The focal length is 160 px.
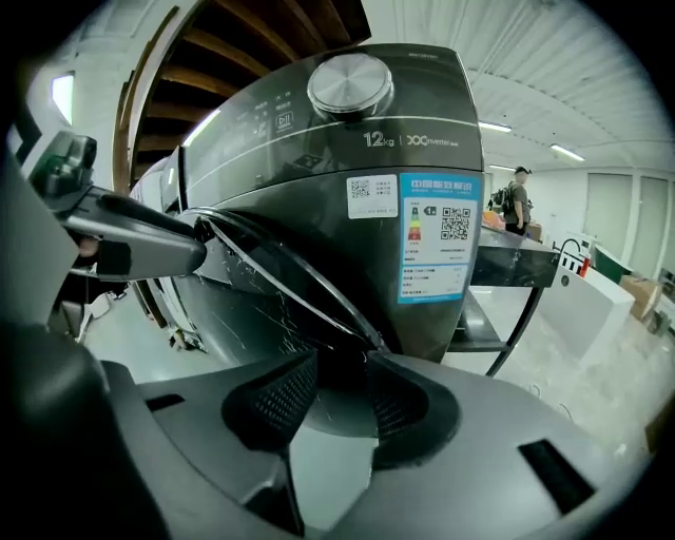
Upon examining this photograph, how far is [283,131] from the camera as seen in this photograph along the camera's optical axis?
115 millimetres

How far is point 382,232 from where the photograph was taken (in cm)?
12.7

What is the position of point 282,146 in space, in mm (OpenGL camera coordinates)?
(-54, 118, -120)

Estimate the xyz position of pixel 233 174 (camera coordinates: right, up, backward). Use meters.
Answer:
(-0.121, 0.112, -0.145)

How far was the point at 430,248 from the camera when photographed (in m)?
0.122

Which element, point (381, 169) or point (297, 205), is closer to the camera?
point (381, 169)

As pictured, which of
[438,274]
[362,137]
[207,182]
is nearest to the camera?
[362,137]

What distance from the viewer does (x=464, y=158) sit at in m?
0.091

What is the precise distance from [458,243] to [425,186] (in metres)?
0.055

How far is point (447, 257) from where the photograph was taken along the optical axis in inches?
4.80

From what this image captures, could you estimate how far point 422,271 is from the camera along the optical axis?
0.427 feet

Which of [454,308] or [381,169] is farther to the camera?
[454,308]

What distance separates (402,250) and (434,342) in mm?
117

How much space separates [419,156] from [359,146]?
0.157ft

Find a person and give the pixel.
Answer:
[517,207]

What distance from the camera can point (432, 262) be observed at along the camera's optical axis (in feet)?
0.412

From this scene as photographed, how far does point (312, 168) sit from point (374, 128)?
2.40 inches

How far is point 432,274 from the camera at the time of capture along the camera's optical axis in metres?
0.130
